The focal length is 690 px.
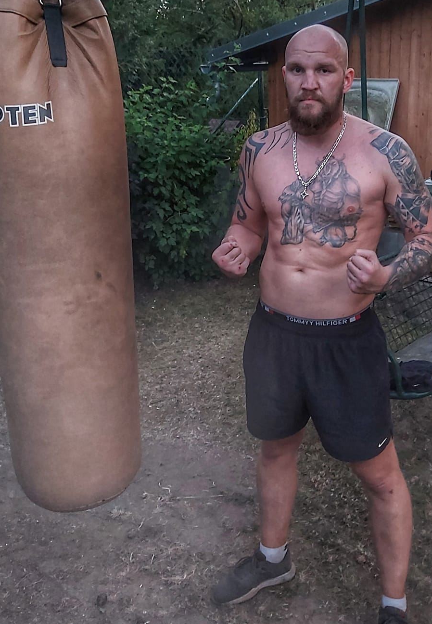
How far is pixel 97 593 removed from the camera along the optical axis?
288 centimetres

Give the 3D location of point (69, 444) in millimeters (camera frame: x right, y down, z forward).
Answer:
(-441, 395, 2152)

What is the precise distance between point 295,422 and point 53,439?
2.75ft

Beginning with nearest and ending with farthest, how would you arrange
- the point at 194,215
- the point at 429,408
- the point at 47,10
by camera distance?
the point at 47,10 < the point at 429,408 < the point at 194,215

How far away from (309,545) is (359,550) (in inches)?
8.7

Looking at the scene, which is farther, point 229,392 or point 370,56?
point 370,56

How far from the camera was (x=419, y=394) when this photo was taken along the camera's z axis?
117 inches

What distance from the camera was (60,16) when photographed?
1.90 metres

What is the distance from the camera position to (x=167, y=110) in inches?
258

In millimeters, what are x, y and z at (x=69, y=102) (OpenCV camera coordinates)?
(-412, -590, 1914)

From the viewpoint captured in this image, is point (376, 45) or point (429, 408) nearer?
point (429, 408)

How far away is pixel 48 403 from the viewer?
212 centimetres

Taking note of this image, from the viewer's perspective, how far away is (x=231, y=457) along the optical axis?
394 cm

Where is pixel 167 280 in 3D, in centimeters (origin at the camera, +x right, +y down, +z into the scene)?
(-49, -33, 710)

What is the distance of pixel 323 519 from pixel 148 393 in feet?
6.17

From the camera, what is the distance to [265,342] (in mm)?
2426

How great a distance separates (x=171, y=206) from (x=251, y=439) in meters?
3.12

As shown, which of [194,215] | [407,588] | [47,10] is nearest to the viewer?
[47,10]

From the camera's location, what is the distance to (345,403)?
2.33 metres

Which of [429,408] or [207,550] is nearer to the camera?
[207,550]

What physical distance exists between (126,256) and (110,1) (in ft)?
26.3

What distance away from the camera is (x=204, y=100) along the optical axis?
22.1 feet

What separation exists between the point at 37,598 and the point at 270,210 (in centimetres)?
179
